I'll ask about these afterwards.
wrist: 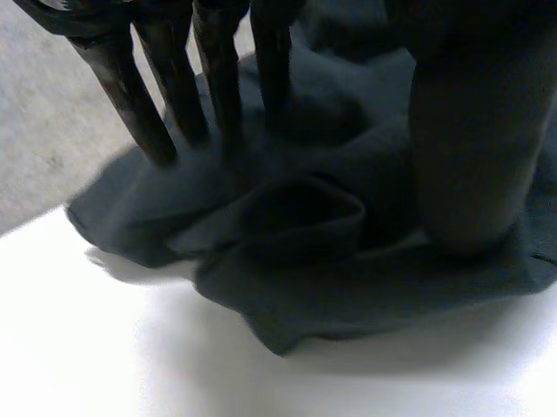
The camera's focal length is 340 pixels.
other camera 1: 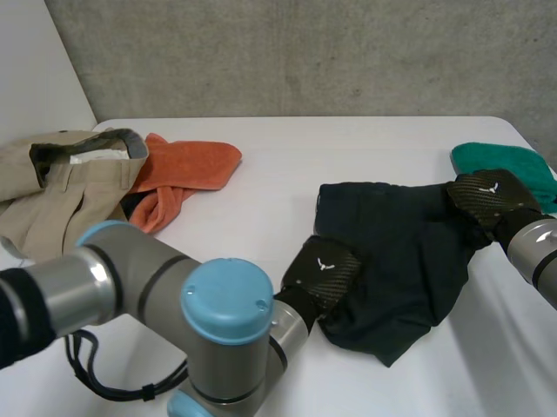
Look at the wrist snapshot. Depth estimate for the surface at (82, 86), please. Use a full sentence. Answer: Judging by eye, the surface at (82, 86) is 25.7 inches from the camera.
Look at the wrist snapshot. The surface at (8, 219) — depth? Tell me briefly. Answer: The surface at (8, 219) sits 22.5 inches from the camera.
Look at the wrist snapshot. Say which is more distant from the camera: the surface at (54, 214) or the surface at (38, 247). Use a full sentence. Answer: Between the surface at (54, 214) and the surface at (38, 247), the one lying at greater depth is the surface at (54, 214).
